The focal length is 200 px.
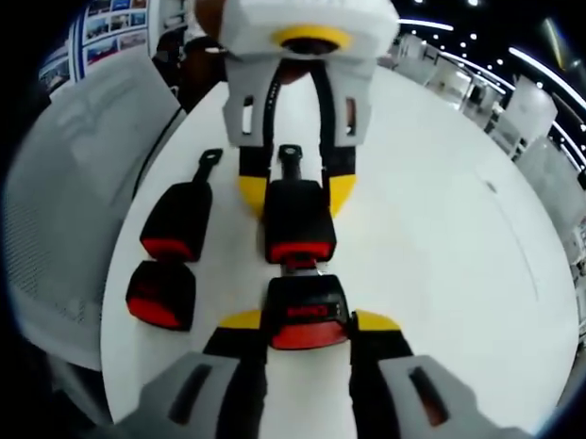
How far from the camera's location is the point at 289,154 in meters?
0.227

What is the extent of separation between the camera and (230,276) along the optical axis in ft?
0.471

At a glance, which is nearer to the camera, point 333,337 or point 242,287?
point 333,337

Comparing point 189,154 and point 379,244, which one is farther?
point 189,154

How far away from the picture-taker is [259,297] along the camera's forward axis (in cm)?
13.6

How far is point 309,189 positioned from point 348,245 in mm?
58

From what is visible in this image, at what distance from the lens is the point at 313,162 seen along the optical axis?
0.759ft

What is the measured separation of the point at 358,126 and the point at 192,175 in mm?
184

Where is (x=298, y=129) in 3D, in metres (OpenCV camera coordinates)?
(0.008, -0.136, 0.281)

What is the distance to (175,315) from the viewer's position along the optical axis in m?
0.098

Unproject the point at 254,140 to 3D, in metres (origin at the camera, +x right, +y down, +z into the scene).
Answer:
(-0.026, -0.051, 0.122)

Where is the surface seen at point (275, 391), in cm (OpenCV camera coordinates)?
(-1.3, 11.2, 9.5)

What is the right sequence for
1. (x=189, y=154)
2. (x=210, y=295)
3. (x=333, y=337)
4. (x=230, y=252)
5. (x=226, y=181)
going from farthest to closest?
(x=189, y=154) → (x=226, y=181) → (x=230, y=252) → (x=210, y=295) → (x=333, y=337)

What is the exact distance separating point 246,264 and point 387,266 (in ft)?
0.384

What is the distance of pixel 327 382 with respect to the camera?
99 mm

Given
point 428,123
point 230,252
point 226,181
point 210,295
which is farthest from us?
point 428,123

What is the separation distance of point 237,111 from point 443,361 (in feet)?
0.810

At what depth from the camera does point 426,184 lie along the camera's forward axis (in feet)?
0.751

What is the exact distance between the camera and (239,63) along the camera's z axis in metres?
0.086

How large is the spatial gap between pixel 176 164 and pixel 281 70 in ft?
0.607

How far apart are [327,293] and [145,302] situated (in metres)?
0.119

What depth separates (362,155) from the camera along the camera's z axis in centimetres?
25.0

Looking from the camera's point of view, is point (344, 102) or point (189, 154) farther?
point (189, 154)
